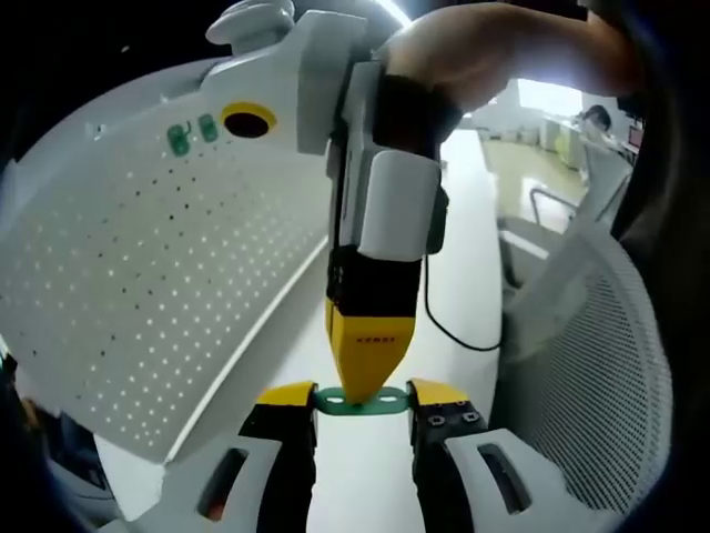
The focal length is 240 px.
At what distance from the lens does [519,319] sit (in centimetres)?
26.1

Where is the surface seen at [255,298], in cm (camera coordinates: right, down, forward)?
(-16.8, 4.4, 36.1)

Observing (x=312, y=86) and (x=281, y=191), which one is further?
(x=281, y=191)

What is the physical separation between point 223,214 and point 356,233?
0.974 feet

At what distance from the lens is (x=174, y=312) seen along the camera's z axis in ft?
0.750

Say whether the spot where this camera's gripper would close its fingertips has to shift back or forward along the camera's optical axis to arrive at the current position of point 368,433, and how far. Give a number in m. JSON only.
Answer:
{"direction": "forward", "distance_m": 0.087}

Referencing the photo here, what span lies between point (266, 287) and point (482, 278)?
359 mm

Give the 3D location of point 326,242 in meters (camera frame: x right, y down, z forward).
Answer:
(-0.071, -0.065, 0.529)

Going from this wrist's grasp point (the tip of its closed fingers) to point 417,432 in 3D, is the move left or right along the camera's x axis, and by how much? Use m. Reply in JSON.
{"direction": "right", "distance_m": 0.025}

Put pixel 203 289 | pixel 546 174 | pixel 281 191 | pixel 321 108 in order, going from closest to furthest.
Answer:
1. pixel 321 108
2. pixel 203 289
3. pixel 281 191
4. pixel 546 174

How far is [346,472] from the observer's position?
0.179 meters

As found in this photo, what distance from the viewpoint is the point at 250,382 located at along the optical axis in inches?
11.35

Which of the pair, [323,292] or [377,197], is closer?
[377,197]

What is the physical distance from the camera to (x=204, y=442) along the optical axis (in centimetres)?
21.1

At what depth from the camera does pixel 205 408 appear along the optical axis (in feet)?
0.843

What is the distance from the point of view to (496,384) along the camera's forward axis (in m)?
0.218

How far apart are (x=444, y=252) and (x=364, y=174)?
38.3cm

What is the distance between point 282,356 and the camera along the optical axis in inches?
12.44

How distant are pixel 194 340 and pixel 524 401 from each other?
0.412 m

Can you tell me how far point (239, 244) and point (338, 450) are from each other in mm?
306

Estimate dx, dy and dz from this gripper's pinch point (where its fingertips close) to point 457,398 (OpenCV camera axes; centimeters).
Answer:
(4.6, 0.5, -3.9)

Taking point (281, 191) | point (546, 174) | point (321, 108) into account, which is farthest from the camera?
point (546, 174)

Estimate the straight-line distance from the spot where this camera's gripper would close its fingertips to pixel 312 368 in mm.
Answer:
195

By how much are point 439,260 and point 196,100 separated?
0.465 m

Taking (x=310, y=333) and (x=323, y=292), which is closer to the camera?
(x=310, y=333)

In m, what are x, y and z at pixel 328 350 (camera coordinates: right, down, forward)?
(-0.040, 0.108, 0.310)

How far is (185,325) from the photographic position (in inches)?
9.61
